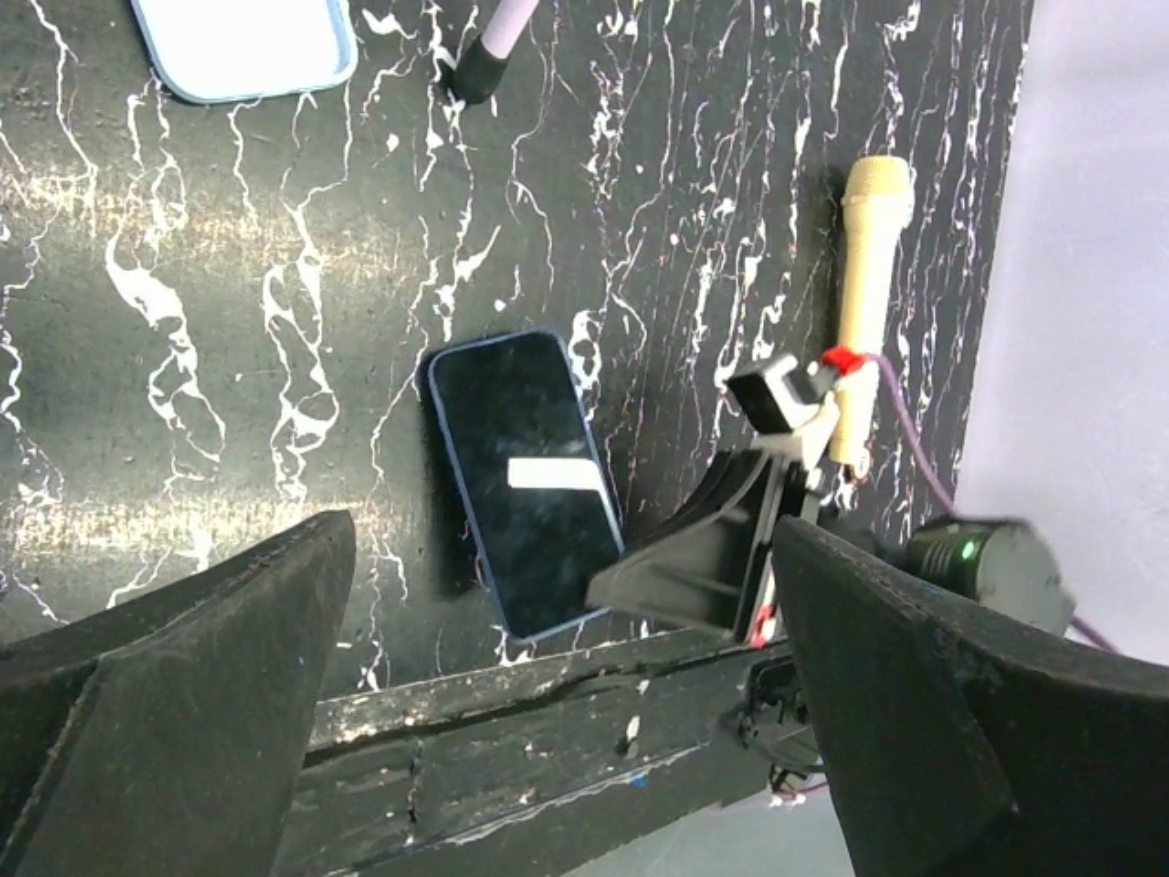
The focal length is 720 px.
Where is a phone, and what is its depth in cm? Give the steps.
Location: (530, 475)
Edge pixels: (490, 338), (572, 623)
Apparent size = sqrt((572 - 490)^2 + (623 - 338)^2) = 297 px
Physical size ≈ 14.6 cm
Depth = focal length * physical size / apparent size = 720 * 14.6 / 297 = 35.4 cm
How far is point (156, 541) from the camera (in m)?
0.276
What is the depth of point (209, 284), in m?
0.275
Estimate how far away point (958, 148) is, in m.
0.671
